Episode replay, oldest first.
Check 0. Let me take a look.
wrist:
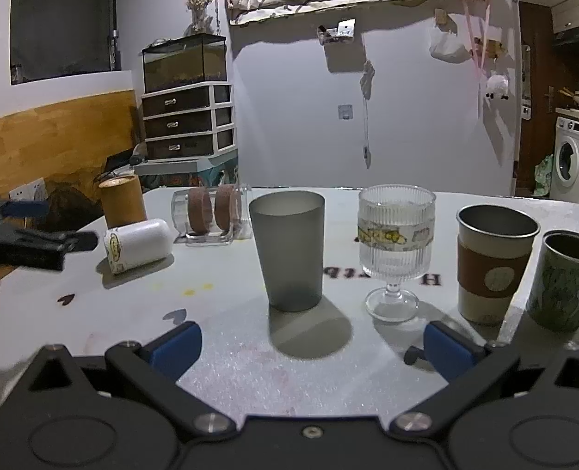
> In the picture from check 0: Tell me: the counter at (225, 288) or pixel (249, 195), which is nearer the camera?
the counter at (225, 288)
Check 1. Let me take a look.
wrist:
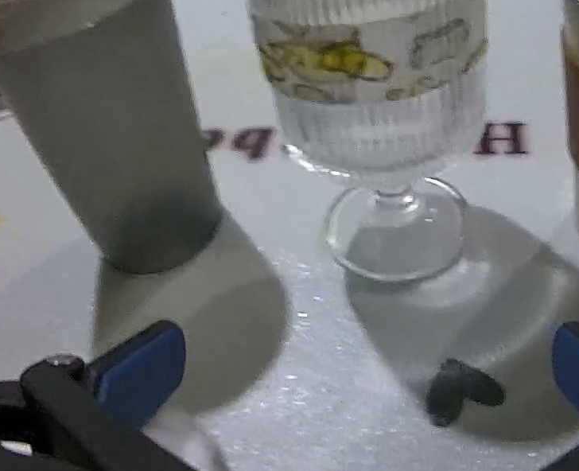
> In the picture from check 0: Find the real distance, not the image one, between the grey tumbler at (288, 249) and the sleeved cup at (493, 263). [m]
approximately 0.19 m
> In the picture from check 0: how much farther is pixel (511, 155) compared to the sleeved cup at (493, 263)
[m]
approximately 0.82 m
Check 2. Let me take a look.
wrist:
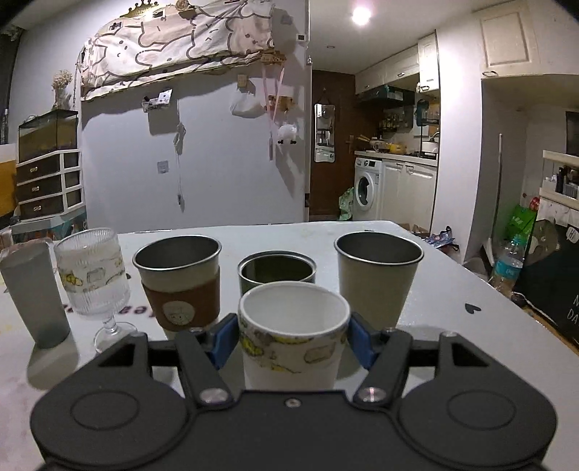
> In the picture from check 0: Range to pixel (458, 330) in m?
approximately 0.30 m
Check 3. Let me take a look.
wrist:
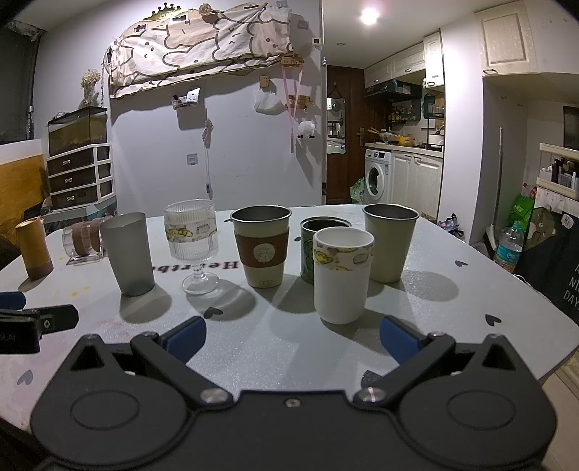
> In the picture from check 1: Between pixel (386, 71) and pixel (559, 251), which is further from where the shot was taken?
pixel (559, 251)
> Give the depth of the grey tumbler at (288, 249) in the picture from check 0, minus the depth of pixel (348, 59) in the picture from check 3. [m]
-2.28 m
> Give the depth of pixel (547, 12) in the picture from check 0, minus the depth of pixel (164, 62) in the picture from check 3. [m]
1.10 m
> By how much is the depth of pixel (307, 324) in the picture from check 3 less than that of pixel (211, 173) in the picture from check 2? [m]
0.83 m
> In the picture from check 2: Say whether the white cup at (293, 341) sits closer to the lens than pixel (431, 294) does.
yes
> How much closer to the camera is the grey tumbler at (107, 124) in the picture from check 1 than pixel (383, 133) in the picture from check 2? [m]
2.99 m
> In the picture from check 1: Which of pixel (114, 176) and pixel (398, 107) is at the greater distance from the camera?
pixel (114, 176)
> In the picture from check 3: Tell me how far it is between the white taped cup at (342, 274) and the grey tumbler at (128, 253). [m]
approximately 0.29 m
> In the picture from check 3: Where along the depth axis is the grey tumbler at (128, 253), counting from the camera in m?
approximately 0.32 m
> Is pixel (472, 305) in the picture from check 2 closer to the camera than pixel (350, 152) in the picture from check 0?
yes
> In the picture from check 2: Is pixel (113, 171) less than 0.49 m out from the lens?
no
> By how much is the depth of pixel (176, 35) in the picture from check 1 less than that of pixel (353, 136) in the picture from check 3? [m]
3.06 m
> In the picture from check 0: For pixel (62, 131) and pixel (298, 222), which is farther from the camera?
pixel (62, 131)
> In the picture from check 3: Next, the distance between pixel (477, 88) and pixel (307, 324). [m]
approximately 1.86 m
